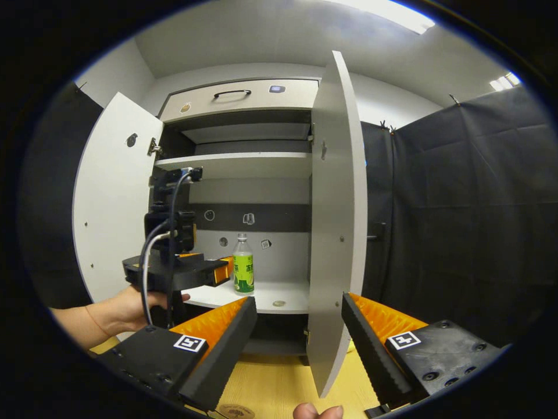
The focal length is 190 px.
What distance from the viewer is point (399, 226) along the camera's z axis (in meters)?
0.968

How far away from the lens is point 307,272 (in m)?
0.736

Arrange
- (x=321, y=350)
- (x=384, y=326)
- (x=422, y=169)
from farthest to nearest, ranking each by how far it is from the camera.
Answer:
(x=422, y=169), (x=321, y=350), (x=384, y=326)

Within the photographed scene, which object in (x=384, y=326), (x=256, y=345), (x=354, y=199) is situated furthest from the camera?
(x=256, y=345)

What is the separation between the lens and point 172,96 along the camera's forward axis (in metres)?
0.466

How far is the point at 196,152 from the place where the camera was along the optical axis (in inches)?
29.41

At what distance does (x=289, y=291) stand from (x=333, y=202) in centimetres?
46.7

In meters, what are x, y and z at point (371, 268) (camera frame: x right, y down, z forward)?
(0.581, 0.425, 1.019)

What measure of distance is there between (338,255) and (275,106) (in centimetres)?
46.8

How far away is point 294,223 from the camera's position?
0.748m

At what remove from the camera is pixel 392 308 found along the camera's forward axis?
88.4 centimetres

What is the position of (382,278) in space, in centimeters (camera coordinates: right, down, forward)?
(67.3, 51.7, 101.5)

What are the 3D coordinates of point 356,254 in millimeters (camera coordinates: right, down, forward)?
(77, 51, 172)

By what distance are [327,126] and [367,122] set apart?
3.811 feet

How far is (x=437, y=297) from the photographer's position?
0.587 metres

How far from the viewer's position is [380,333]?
0.069m

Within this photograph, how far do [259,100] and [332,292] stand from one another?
0.557m

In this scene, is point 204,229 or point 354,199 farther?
point 204,229

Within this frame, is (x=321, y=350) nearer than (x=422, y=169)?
Yes

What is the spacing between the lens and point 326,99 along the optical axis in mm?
277

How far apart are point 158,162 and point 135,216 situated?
0.201 metres

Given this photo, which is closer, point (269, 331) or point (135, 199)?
point (135, 199)

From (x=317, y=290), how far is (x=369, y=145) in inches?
45.13
